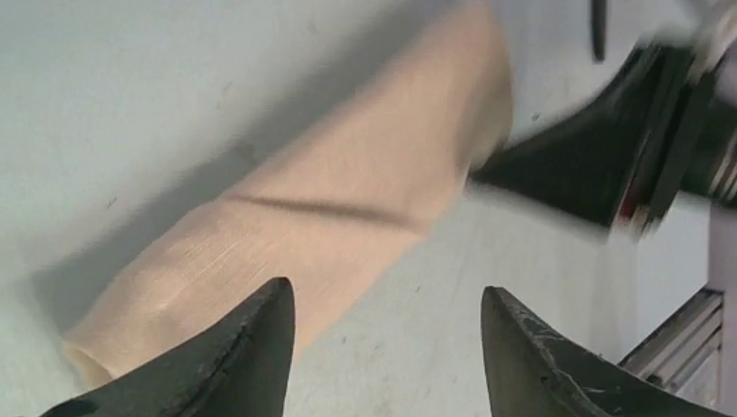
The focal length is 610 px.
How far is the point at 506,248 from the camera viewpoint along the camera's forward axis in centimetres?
42.0

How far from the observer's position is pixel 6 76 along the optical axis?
210 mm

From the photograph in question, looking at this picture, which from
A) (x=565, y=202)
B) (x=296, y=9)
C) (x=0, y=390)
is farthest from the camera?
(x=565, y=202)

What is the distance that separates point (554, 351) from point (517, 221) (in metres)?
0.340

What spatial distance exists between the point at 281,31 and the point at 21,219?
0.135 m

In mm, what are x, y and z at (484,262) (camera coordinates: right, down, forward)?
(78, 37, 404)

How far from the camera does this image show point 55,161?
0.729 feet

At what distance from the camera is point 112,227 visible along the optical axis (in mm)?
237

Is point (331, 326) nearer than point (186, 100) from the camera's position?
No

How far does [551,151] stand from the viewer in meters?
0.308

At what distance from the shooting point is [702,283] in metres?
0.708

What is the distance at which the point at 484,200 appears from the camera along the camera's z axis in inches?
15.68

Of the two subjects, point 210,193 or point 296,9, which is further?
point 296,9

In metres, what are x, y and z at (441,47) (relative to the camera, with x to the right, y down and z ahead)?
(0.039, -0.085, 0.321)

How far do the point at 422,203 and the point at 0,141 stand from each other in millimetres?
191

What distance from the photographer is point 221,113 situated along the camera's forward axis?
26.5cm

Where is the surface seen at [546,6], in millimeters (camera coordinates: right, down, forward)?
(127, -144, 429)

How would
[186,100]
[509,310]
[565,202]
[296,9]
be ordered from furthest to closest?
[565,202], [296,9], [186,100], [509,310]

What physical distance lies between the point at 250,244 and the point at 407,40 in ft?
0.512

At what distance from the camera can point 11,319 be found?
216mm

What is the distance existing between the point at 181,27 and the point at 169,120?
38 millimetres

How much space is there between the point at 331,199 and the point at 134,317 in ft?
0.323

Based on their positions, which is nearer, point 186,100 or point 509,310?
point 509,310
